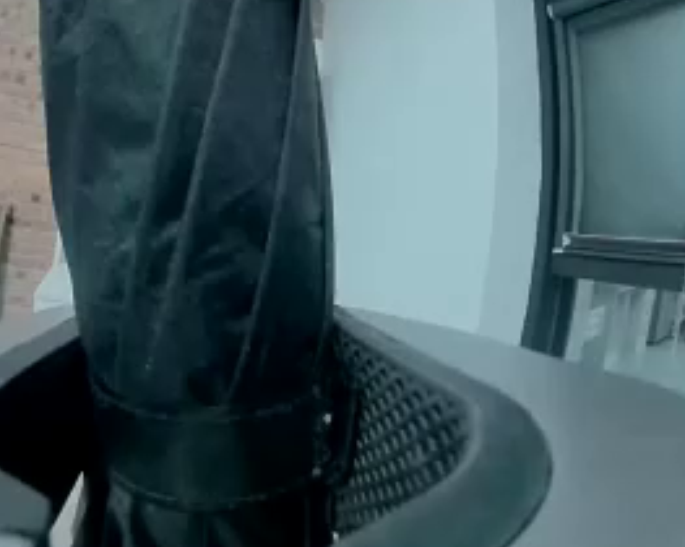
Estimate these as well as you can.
umbrella visible? (yes/no)
yes
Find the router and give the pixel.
not in frame
